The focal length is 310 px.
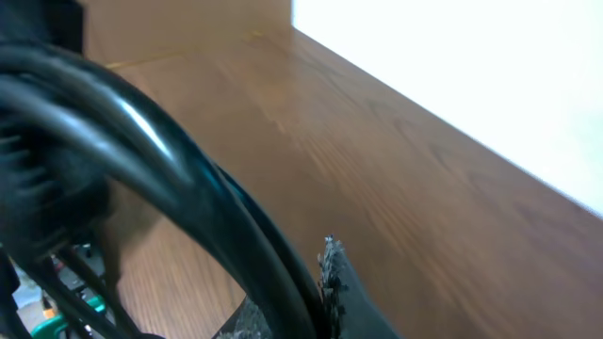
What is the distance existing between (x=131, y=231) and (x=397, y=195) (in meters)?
0.467

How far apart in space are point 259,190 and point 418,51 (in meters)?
0.499

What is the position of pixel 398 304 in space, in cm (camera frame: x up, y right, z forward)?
(-19.1, 13.9, 42.6)

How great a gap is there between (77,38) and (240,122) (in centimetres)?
58.8

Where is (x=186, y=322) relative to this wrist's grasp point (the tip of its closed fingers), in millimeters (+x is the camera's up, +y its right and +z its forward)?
(-172, -150, 311)

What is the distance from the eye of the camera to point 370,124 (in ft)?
2.340

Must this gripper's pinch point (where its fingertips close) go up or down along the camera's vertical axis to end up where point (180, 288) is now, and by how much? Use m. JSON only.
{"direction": "down", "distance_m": 0.139}

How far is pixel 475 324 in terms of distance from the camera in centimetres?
40.9

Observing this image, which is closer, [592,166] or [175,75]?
[592,166]

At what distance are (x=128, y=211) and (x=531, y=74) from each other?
756 mm

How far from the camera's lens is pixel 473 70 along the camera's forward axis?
62.8 cm

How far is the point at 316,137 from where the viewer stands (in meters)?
0.679

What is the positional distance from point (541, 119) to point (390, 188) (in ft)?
0.993

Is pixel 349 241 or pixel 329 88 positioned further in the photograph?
pixel 329 88

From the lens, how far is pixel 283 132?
0.687 metres

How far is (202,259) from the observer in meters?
0.471

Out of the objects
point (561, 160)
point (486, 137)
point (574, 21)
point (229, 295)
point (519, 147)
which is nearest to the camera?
point (229, 295)

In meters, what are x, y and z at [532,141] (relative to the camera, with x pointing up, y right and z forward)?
(0.051, 0.452, 0.584)

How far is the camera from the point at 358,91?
31.95 inches

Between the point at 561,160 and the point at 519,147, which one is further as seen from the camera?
the point at 519,147

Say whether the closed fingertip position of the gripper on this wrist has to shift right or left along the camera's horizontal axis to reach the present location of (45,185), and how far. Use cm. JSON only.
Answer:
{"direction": "left", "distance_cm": 4.9}

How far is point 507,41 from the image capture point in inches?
21.88

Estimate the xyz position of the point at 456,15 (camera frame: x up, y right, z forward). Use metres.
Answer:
(0.309, 0.319, 0.613)

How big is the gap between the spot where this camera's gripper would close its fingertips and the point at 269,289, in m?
0.043

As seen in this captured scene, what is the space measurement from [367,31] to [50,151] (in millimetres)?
879

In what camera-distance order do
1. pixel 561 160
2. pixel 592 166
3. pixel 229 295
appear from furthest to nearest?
pixel 561 160 > pixel 592 166 > pixel 229 295

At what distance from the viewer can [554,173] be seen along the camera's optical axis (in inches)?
22.62
